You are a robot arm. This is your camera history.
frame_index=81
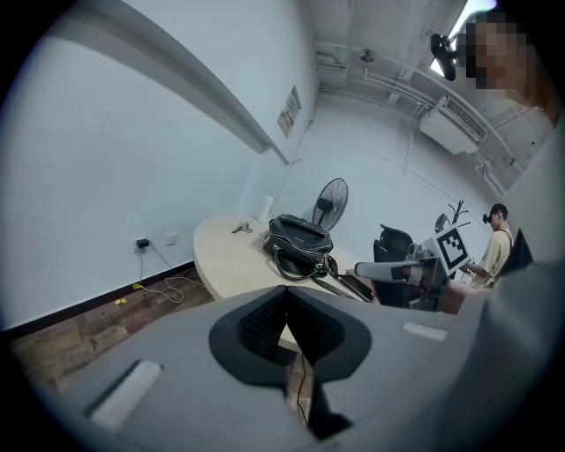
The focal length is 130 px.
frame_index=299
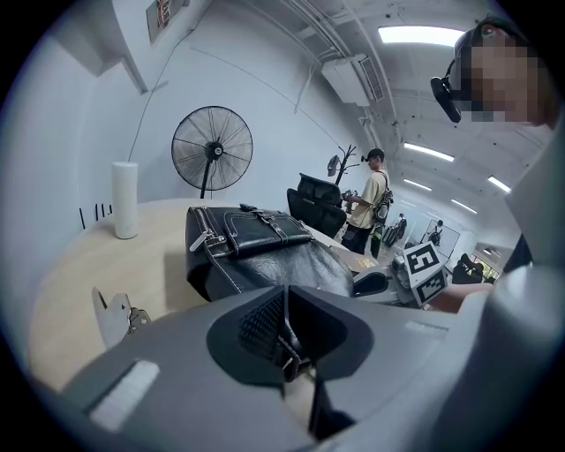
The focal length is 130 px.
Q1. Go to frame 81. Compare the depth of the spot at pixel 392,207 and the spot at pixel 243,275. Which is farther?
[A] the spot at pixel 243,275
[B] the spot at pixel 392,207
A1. B

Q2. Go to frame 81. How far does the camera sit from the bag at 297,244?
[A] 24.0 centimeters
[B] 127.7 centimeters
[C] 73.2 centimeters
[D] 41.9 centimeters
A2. D

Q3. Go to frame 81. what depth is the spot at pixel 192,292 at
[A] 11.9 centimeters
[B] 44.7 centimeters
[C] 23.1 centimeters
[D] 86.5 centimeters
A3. D

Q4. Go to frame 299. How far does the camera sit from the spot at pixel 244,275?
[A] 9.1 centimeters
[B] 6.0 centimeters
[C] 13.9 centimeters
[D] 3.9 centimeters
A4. C

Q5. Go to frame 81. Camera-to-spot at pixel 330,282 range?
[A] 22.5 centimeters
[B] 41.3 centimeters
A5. B

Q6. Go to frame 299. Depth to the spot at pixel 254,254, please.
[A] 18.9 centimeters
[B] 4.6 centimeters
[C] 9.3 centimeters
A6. A

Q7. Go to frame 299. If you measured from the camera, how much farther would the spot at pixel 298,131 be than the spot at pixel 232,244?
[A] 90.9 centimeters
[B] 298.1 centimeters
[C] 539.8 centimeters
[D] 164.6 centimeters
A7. D

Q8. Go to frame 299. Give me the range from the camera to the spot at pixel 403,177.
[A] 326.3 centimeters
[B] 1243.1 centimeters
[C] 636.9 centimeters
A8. A

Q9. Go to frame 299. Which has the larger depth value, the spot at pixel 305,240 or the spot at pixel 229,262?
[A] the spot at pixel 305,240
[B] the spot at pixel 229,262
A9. A

